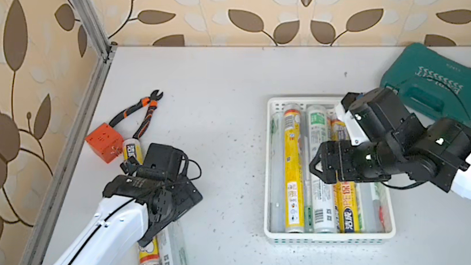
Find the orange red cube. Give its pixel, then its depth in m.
(104, 141), 0.969 m
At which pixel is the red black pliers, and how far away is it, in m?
(151, 102), 1.095 m
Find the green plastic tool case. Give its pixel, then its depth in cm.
(431, 81), 108.9 cm
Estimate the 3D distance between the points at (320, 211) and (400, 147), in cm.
32.1
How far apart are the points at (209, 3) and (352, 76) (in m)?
0.44
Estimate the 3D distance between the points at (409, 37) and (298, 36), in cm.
32.7
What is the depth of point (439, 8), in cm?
115.4
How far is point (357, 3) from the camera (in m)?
1.14
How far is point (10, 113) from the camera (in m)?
0.86
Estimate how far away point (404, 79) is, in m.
1.09
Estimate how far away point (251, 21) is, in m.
1.19
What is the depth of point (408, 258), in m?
0.86
